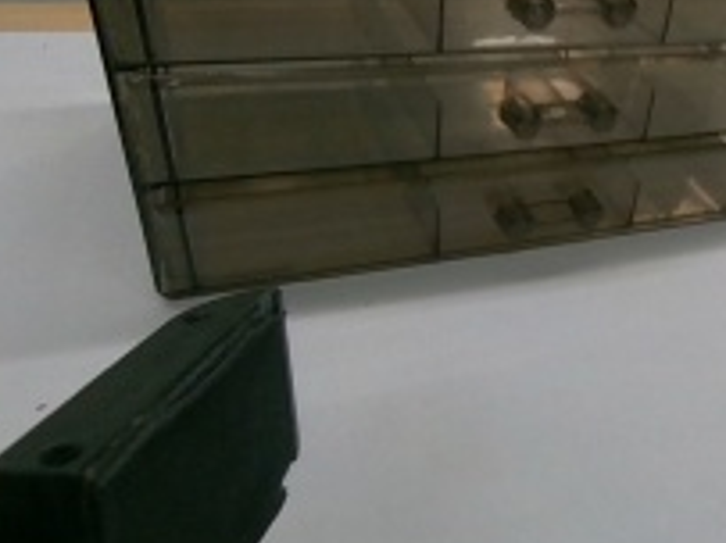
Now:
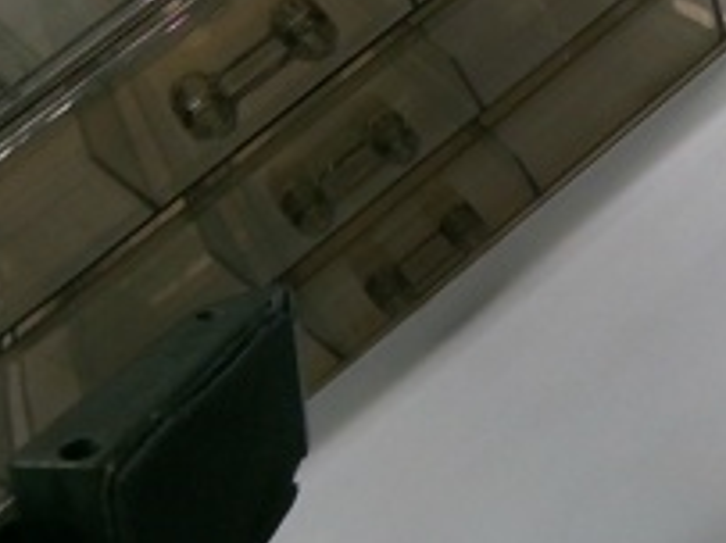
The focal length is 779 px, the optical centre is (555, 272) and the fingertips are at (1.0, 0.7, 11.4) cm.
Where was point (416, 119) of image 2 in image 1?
[612, 112]
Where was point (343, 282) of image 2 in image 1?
[473, 203]
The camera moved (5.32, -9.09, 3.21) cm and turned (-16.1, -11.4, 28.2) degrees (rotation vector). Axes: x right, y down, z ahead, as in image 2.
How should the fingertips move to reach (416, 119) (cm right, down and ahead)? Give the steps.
In image 1: (612, 112)
Lens distortion: small
Without the rotation = (612, 112) rotated by (16.1, 11.4, -28.2) degrees = (628, -186)
Shift in y = -186 − 119 = -305 px
Pixels from centre = -186 − 272 = -458 px
Depth = (focal length × move down − pixels from centre × move ahead) ÷ shift = (779 × (-9.09) − (-458) × 3.21) ÷ (-305) = (-7081.11 − (-1470.18)) ÷ (-305) = -5610.93 ÷ (-305) = 18.4 cm
Right of the camera = (x − centre x) × depth ÷ focal length = (416 − 555) × 18.4 ÷ 779 = -3.3 cm
Down from the camera = (y − centre y) × depth ÷ focal length = (119 − 272) × 18.4 ÷ 779 = -3.6 cm
Offset = (right, down, depth) − fingertips = (-3.3, -3.6, 18.4) − (1.0, 0.7, 11.4) = (-4.3, -4.3, 7.0) cm
Would closing now pinch that exact spot? no
